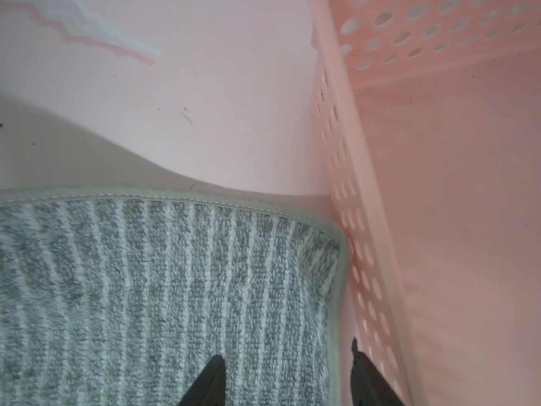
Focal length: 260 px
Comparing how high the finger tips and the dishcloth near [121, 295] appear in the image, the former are lower.
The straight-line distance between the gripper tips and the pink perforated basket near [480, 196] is 155 millimetres.
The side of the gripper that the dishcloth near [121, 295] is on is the left.
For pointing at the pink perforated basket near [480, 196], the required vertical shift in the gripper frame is up.
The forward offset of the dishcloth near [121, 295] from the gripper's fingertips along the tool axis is 53 millimetres.
